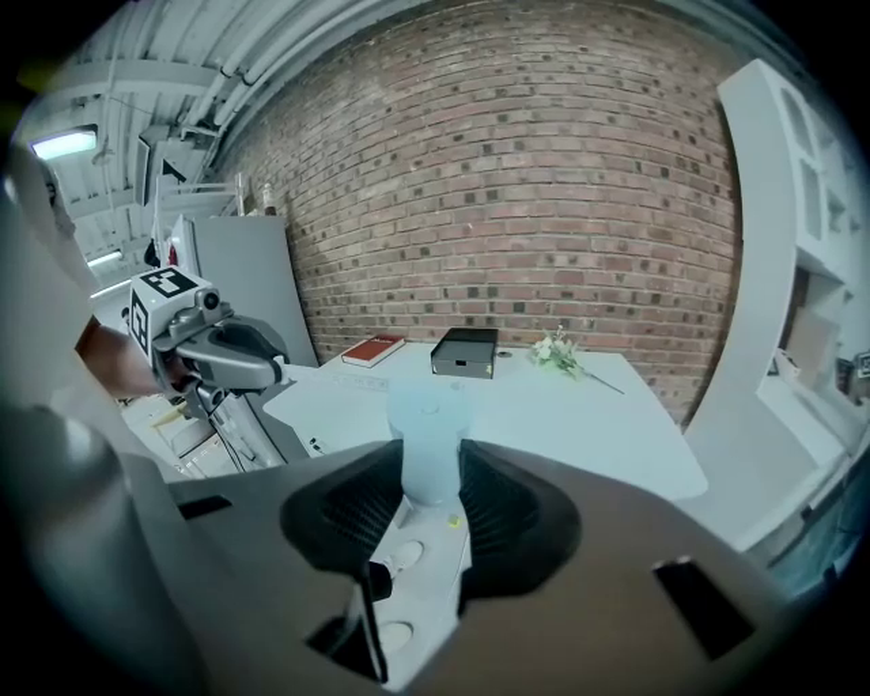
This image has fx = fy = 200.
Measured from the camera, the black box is 68.3 centimetres away.
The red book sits 83.9 centimetres from the camera.
